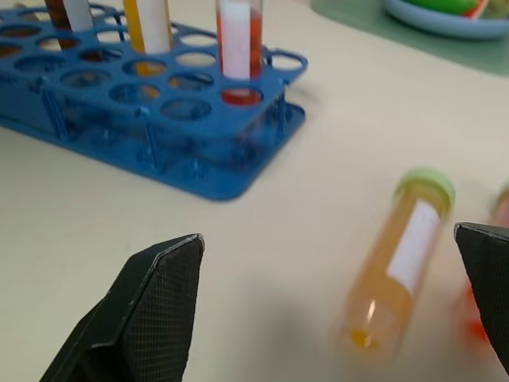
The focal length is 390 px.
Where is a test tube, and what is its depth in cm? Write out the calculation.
Location: (383, 293)
Edges: (370, 252), (424, 272)
Apparent span = √((424 − 370)² + (272 − 252)²) = 58 px
Real span ≈ 2.8 cm
Distance = focal length × real span ÷ apparent span = 390 × 2.8 ÷ 58 = 18.8 cm
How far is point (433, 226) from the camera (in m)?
0.208
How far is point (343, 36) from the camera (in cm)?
44.2
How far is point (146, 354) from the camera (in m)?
0.067
